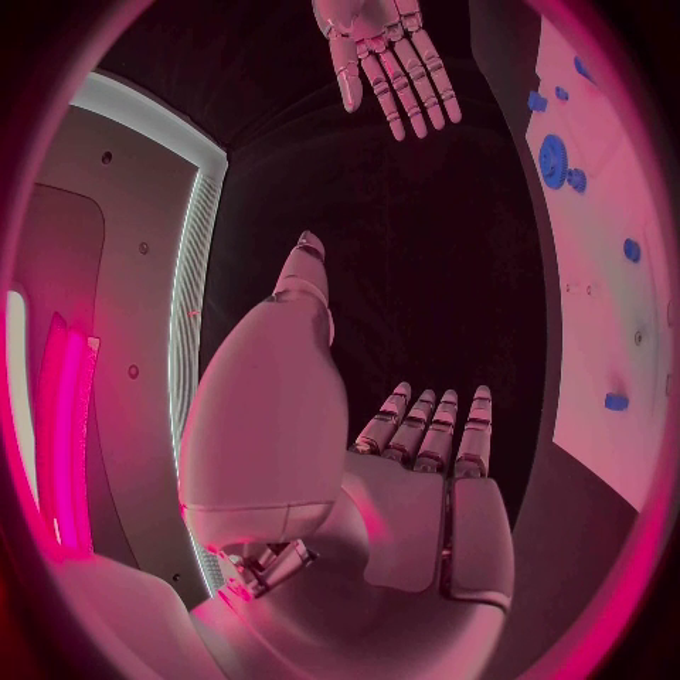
front-most of point (296,173), point (261,150): point (296,173)
front-most of point (206,259), point (469,228): point (469,228)
front-most of point (408,303), point (199,340): point (408,303)
point (213,267) camera range: 106.3 cm
range point (296,173) to point (199,340): 103.5 cm
